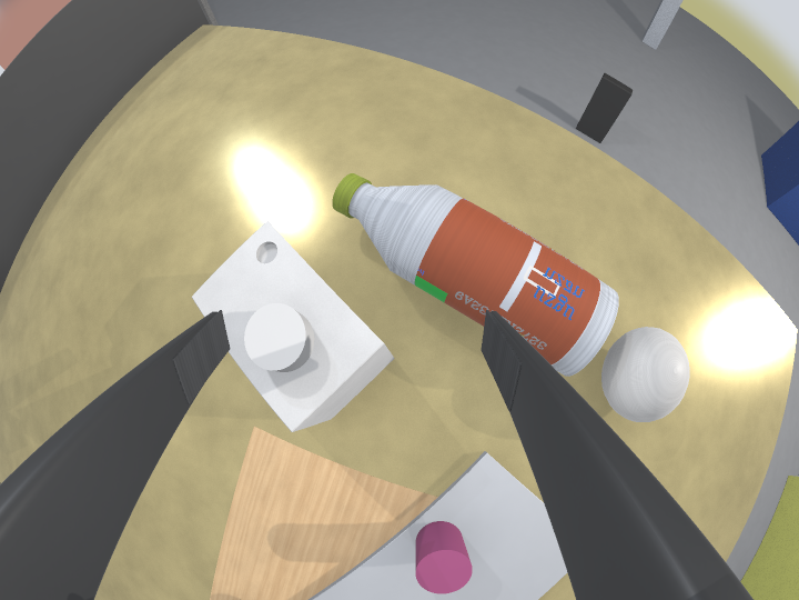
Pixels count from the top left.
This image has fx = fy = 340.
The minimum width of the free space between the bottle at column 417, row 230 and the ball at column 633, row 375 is 2.3 cm.
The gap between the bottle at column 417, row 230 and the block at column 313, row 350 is 3.7 cm.
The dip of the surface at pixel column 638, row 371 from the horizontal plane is 47°.
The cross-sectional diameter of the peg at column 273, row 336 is 3.1 cm.
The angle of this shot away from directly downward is 15°.
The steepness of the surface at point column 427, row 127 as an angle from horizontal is 0°.
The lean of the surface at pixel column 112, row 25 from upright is 0°.
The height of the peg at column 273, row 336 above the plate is 1.4 cm.
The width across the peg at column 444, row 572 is 3.2 cm.
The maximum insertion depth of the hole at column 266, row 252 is 0.3 cm.
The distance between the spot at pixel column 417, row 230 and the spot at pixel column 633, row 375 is 15.9 cm.
